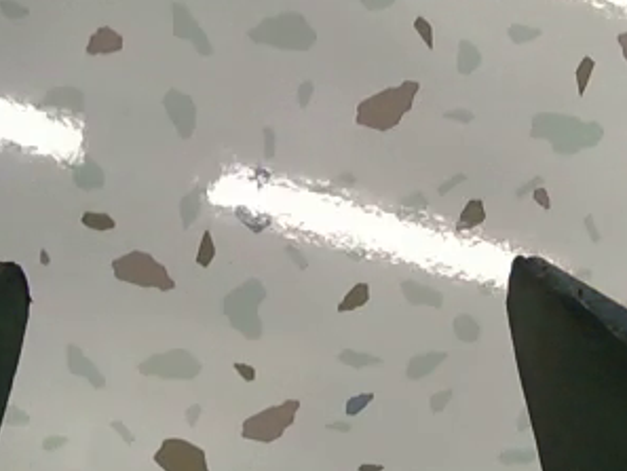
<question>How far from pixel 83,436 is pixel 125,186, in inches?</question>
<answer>3.6 inches</answer>
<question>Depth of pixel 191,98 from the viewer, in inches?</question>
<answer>10.0 inches</answer>
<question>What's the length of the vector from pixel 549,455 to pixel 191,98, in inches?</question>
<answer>6.5 inches</answer>
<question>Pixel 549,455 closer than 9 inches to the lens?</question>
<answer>Yep</answer>
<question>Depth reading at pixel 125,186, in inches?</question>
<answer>10.3 inches</answer>
